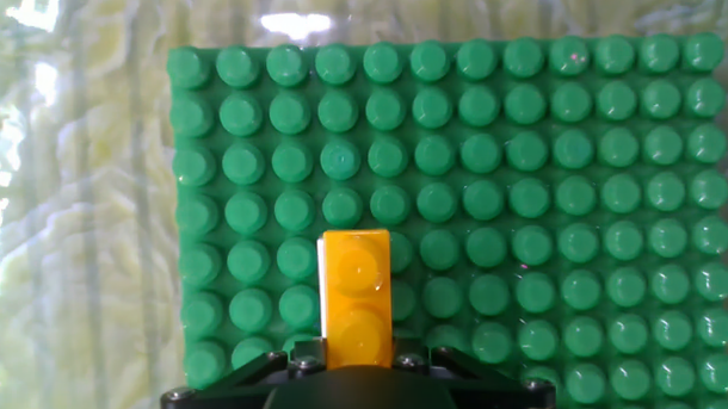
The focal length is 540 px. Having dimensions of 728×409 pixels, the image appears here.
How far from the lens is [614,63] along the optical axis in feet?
1.192

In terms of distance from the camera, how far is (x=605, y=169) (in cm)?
37.1

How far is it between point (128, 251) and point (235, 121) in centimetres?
14.0

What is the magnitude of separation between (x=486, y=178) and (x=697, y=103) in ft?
0.509

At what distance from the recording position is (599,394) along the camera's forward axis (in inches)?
14.29

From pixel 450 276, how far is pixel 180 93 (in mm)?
215

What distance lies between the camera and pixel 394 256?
1.175 feet

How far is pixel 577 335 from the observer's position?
1.199ft

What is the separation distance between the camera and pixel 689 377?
364 millimetres

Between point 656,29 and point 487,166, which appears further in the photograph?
point 656,29

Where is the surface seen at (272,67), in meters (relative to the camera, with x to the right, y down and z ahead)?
(-0.059, -0.089, 0.350)

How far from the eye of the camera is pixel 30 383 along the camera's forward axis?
40.2cm

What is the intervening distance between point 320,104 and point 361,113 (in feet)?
0.091

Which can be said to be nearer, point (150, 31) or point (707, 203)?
point (707, 203)

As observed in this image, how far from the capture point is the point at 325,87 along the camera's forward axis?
35.7 centimetres

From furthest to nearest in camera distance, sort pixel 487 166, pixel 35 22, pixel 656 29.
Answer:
pixel 656 29 → pixel 35 22 → pixel 487 166

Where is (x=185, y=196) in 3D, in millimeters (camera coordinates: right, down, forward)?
(-116, -5, 353)
